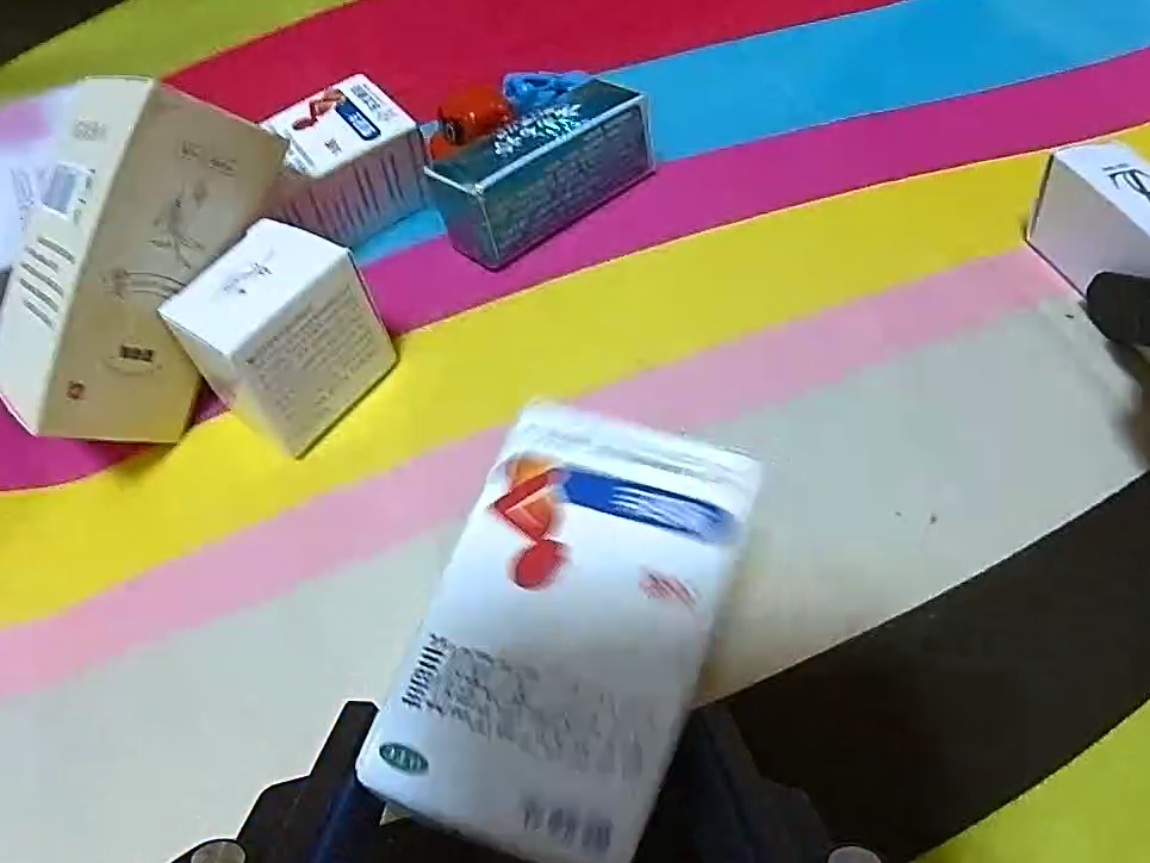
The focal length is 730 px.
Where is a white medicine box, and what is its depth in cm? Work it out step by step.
Pixel: (569, 633)
Endpoints: (440, 580), (698, 685)
Size in pixels = √((698 - 440)² + (685 - 580)²) = 279 px
Physical size ≈ 4.1 cm
Depth = focal length × physical size / size in pixels = 730 × 4.1 / 279 = 10.7 cm
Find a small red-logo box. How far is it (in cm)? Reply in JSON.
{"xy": [353, 149], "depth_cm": 20.3}
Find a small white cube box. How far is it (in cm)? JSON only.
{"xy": [281, 333], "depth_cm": 16.7}
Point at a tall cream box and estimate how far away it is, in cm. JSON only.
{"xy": [126, 287], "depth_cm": 16.5}
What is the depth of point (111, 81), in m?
0.151
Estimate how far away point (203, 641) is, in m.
0.166
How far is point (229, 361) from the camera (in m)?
0.162
